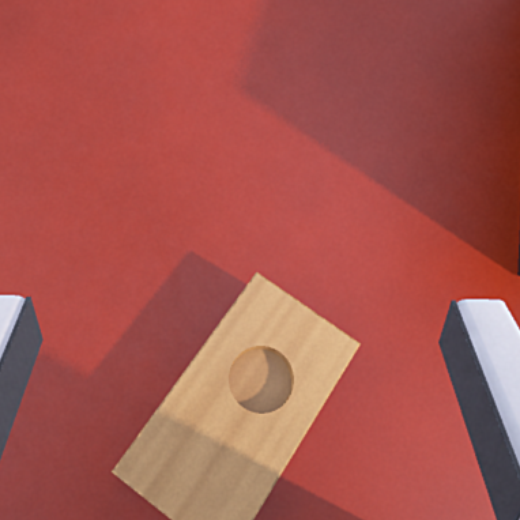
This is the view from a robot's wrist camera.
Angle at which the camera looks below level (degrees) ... 71
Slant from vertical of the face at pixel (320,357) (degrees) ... 90
